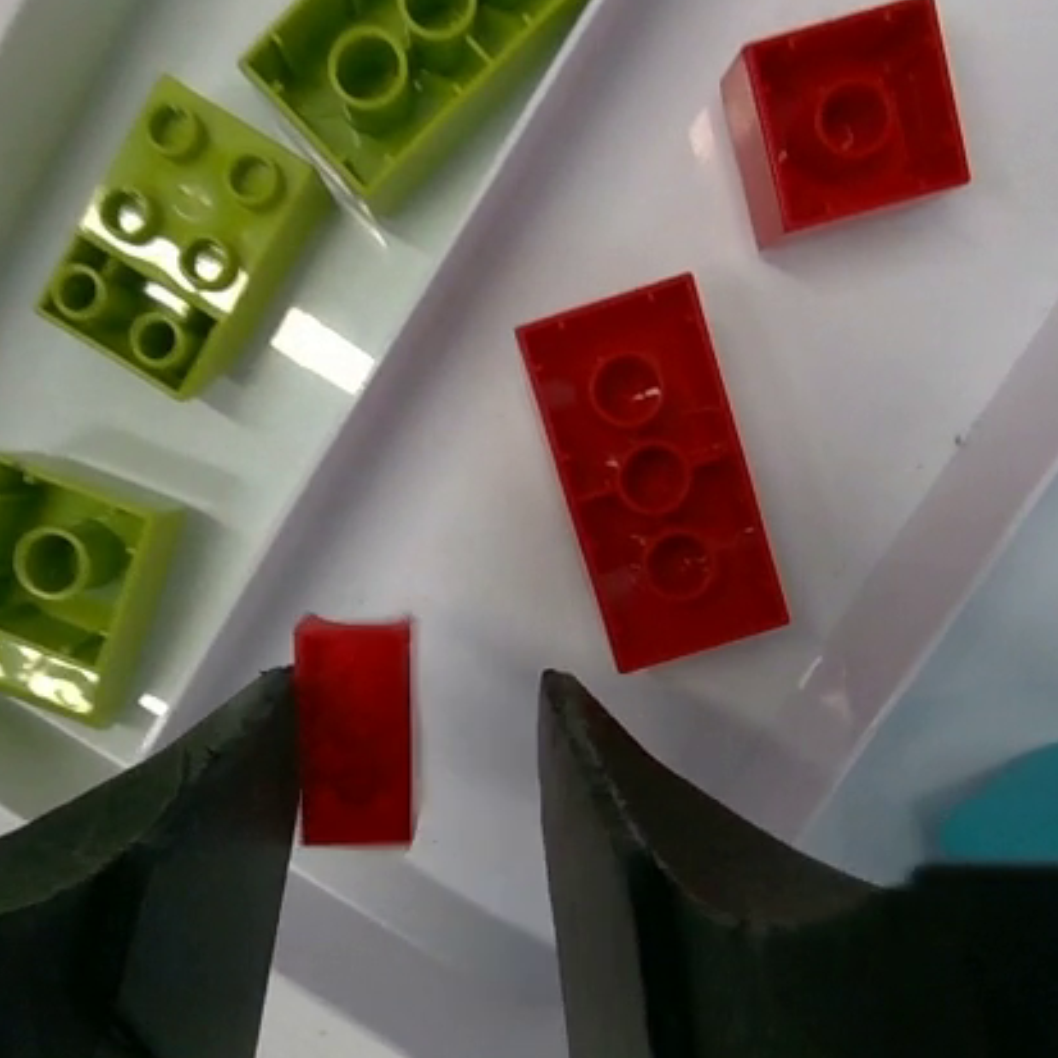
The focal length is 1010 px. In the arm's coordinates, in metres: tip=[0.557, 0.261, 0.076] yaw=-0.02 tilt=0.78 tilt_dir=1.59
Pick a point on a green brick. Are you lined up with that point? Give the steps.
Green brick: at (49, 618)
Spot straight below the gripper: (417, 693)
Offset right in the image ≈ -0.071 m
Offset up in the image ≈ 0.005 m
Image right, in the arm's axes = (cos(yaw), sin(yaw)) = (cos(-0.02), sin(-0.02)) = (1.000, -0.020)
Image up, in the arm's axes = (-sin(yaw), cos(yaw)) = (0.020, 1.000)
Move = offset right × image right + offset up × image up = -0.071 × (1.000, -0.020) + 0.005 × (0.020, 1.000) = (-0.071, 0.006) m
Target = tip + move = (0.557, 0.261) + (-0.071, 0.006) = (0.486, 0.267) m
Distance to move = √((-0.071)² + 0.006²) = 0.071 m
Lined up (within 0.02 m)? 0.071 ≥ 0.02, so no
